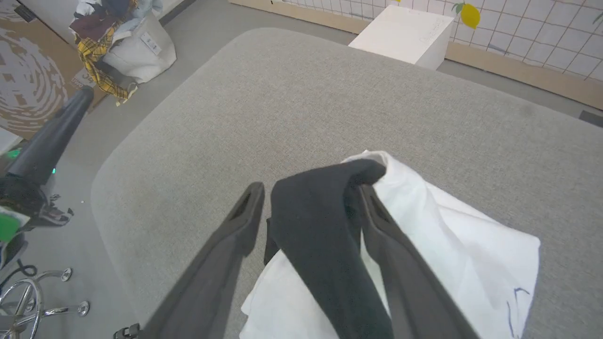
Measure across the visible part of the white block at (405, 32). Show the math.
True size ≈ 24.5 cm
Edges: (369, 23), (447, 44)
Size in the image = √((447 − 369)² + (44 − 23)²) = 81 px
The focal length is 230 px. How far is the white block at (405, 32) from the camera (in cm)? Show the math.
Depth = focal length × true size / size in the image = 230 × 24.5 / 81 = 69.6 cm
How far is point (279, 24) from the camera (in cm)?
117.5
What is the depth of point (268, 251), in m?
0.231
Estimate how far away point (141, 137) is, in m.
0.406
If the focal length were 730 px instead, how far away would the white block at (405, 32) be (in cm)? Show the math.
Depth = focal length × true size / size in the image = 730 × 24.5 / 81 = 220.8 cm
